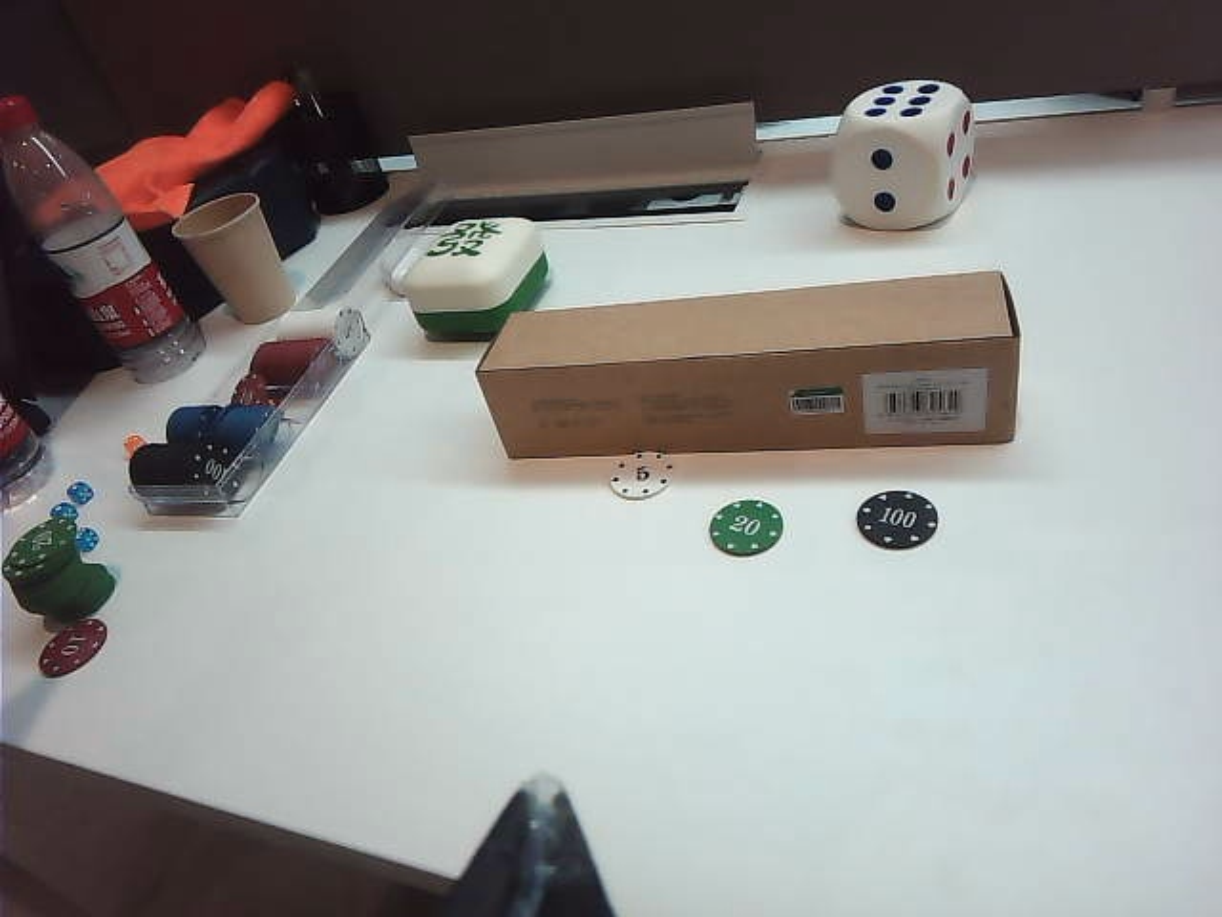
Q1. Tell me how long the box located at (884,362) is, end to end. No need to be exact. Answer in a sentence.
A1. In the real world, the longest dimension of the box located at (884,362) is about 290 mm.

Q2. What's the minimum gripper opening that fits around the box located at (884,362)? No need to be exact. Answer in a sentence.
A2. The breadth of the box located at (884,362) is about 89 mm.

Q3. Quick check: width of the large die located at (905,138)? No need to be exact. Answer in a sentence.
A3. The real-world width of the large die located at (905,138) is close to 101 mm.

